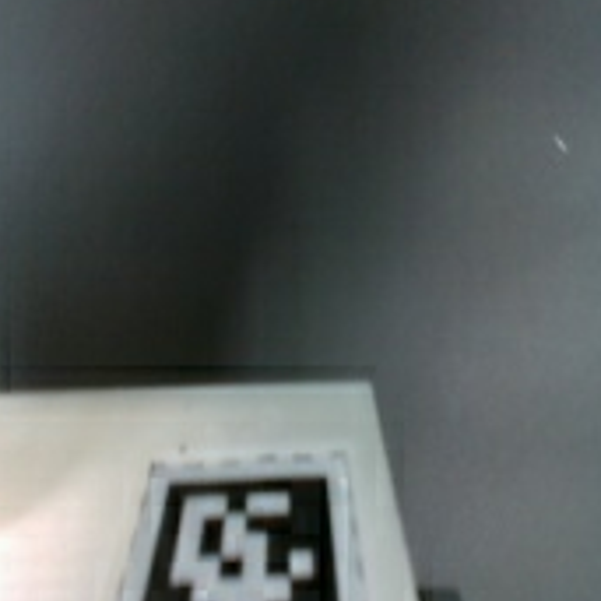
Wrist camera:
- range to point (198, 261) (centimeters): 12.1
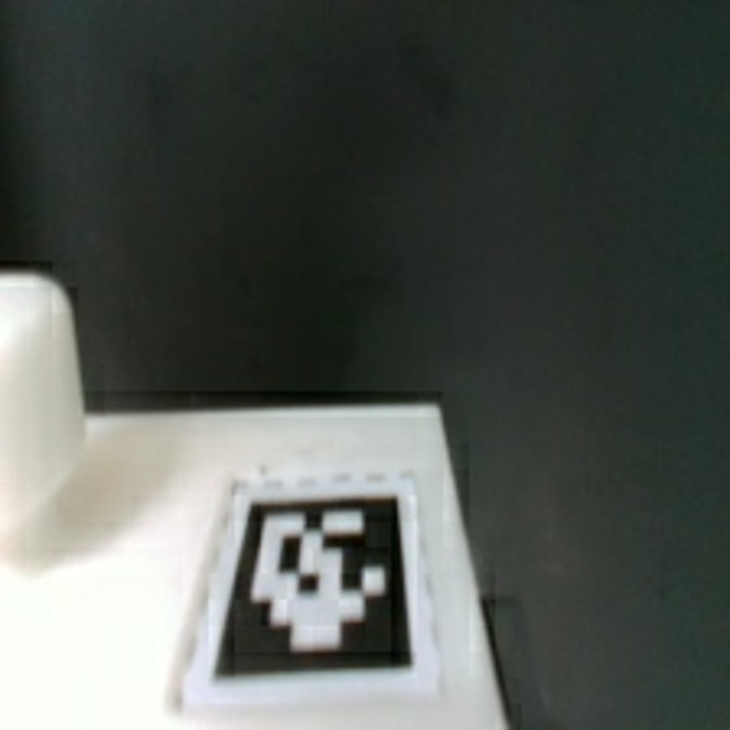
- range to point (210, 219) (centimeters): 12.8
